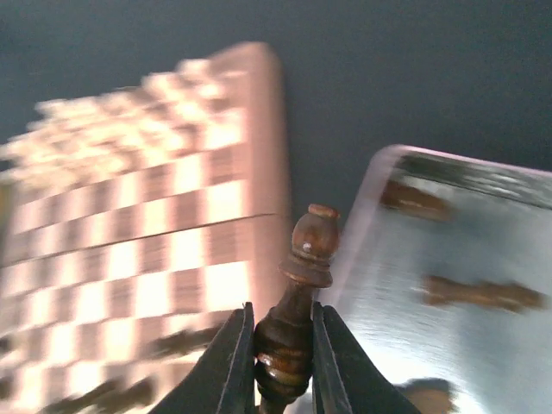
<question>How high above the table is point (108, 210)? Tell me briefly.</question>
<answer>Its height is 1.0 inches.</answer>
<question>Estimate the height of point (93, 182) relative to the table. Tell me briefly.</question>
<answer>It's 1.0 inches up.</answer>
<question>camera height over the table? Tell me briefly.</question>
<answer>The camera is at 8.6 inches.</answer>
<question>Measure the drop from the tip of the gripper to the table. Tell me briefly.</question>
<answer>I'd estimate 4.9 inches.</answer>
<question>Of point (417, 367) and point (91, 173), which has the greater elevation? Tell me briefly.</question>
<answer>It's point (91, 173).</answer>
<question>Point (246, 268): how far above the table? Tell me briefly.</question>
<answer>It's 1.0 inches up.</answer>
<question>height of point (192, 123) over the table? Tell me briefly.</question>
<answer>It's 1.0 inches up.</answer>
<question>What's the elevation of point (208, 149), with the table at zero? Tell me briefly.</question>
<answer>It's 1.0 inches up.</answer>
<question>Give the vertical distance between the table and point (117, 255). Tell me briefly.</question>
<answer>It's 1.0 inches up.</answer>
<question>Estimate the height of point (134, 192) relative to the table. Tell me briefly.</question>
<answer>It's 1.0 inches up.</answer>
